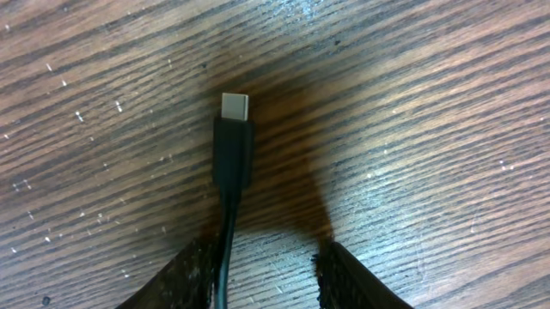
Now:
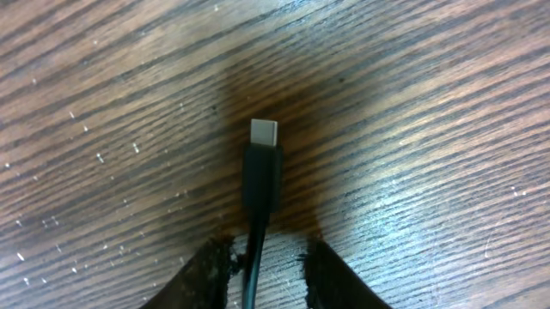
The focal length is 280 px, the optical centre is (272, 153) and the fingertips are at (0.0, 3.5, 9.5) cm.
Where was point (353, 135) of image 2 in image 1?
[347, 100]
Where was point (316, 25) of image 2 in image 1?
out of view
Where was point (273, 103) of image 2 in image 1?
[266, 63]
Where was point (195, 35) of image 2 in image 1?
out of view
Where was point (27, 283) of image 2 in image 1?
out of view
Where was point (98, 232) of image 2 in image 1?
[75, 198]
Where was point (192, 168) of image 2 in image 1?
[178, 130]
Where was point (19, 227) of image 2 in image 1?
out of view
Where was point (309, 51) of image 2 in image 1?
[305, 9]
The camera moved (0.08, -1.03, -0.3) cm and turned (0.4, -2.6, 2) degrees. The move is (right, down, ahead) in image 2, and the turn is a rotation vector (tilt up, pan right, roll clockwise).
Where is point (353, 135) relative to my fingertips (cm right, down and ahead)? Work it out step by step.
In image 1: (347, 100)
Lens distortion: small
With the camera's turn undone = (347, 100) rotated by (-0.4, 2.6, -2) degrees = (359, 98)
Disparity in y = 98 - 135 = -37 px
Pixels from centre = 98 - 153 = -55 px
Depth = (focal length × move down - pixels from centre × move ahead) / disparity = (280 × (-1.03) - (-55) × (-0.3)) / (-37) = (-288.4 - 16.5) / (-37) = -304.9 / (-37) = 8.2 cm
Right of the camera = (x - centre x) × depth / focal length = (353 - 272) × 8.2 / 280 = 2.4 cm
Down from the camera = (y - centre y) × depth / focal length = (135 - 153) × 8.2 / 280 = -0.5 cm
From the fingertips = (right, down, depth) - fingertips = (2.4, -0.5, 8.2) - (0.0, 3.5, 9.5) = (2.4, -4.0, -1.3) cm
If I closed now, would that point be between the fingertips? no
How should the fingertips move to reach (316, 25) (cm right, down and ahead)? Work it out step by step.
In image 1: out of view, so can't triangulate
Depth ≈ 7.6 cm
Right of the camera = (x - centre x) × depth / focal length = (316 - 272) × 7.6 / 280 = 1.2 cm
Down from the camera = (y - centre y) × depth / focal length = (25 - 153) × 7.6 / 280 = -3.5 cm
From the fingertips = (right, down, depth) - fingertips = (1.2, -3.5, 7.6) - (0.0, 3.5, 9.5) = (1.2, -7.0, -1.9) cm
If I closed now, would that point be between the fingertips? no
